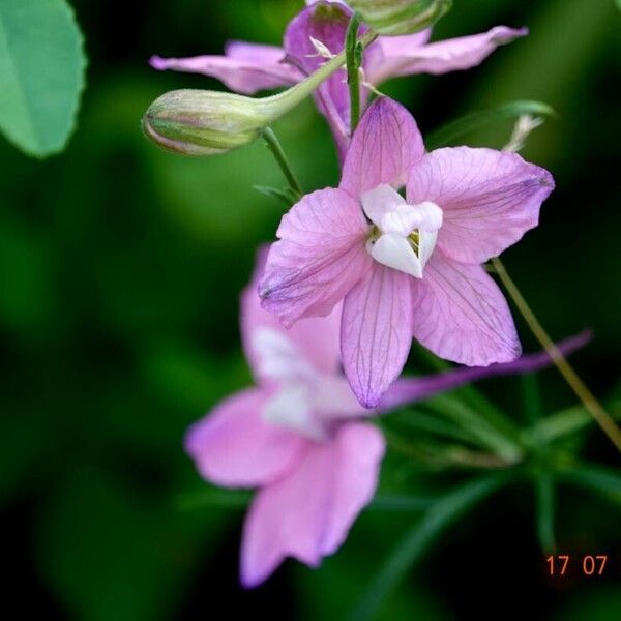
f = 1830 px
camera-to-pink larkspur flower at column 306, row 436 minus camera-to-green flower bud at column 226, row 114? Answer in a sentence. The depth of the pink larkspur flower at column 306, row 436 minus the depth of the green flower bud at column 226, row 114 comes out to 5.3 cm.
Estimate the depth separation of point column 165, row 351 relative to point column 354, row 314. Answer in a sentence. The range offset of point column 165, row 351 beyond point column 354, row 314 is 11.8 cm.
does the camera sit more than 20 cm from point column 252, row 226 Yes.
Tell me how far into the scene point column 25, row 26 sits, measured from the camera. Answer in a sentence. The distance from the camera to point column 25, row 26 is 16.0 cm.
Distance, the green flower bud at column 226, row 114 to the pink larkspur flower at column 306, row 436? Answer in a sentence. Going straight from the green flower bud at column 226, row 114 to the pink larkspur flower at column 306, row 436 covers 6.3 cm.
